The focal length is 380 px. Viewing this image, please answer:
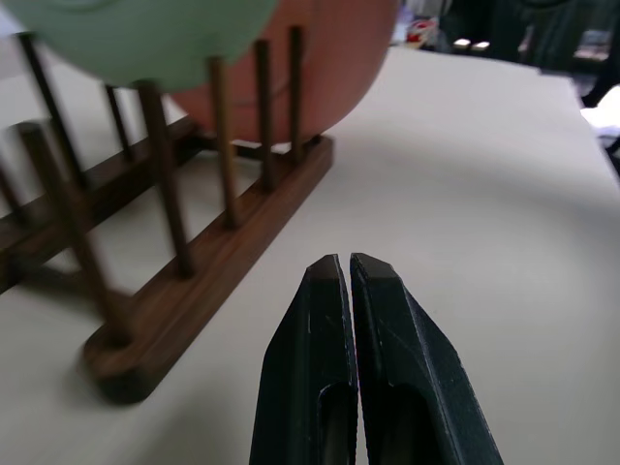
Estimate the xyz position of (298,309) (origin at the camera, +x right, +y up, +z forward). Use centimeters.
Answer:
(-0.2, -1.4, 7.4)

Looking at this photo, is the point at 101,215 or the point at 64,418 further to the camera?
the point at 101,215

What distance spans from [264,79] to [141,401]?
0.477 feet

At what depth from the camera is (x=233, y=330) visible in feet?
0.523

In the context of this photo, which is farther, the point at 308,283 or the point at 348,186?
the point at 348,186

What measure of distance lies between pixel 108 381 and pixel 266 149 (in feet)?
0.421

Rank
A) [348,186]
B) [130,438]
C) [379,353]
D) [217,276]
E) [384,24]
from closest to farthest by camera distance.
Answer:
[379,353] < [130,438] < [217,276] < [384,24] < [348,186]

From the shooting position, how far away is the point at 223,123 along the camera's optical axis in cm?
15.5

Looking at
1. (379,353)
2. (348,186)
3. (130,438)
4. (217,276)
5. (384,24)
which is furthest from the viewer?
(348,186)

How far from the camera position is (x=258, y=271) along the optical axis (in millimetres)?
190

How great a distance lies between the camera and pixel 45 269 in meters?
0.167

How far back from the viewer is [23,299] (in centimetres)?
16.8

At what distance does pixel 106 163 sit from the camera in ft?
0.771

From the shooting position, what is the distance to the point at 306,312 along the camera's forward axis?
0.072 m

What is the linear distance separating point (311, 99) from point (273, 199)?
6.6cm

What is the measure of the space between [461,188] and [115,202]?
0.740 ft

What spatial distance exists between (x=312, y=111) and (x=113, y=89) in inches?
4.63

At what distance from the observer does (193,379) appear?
14.0cm

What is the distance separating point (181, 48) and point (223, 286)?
0.098 meters

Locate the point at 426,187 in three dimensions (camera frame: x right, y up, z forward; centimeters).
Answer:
(8.1, 3.3, 26.4)

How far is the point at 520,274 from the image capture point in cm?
19.5

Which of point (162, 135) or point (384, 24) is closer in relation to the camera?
point (162, 135)

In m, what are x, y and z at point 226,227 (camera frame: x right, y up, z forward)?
(-0.041, 0.004, 0.186)
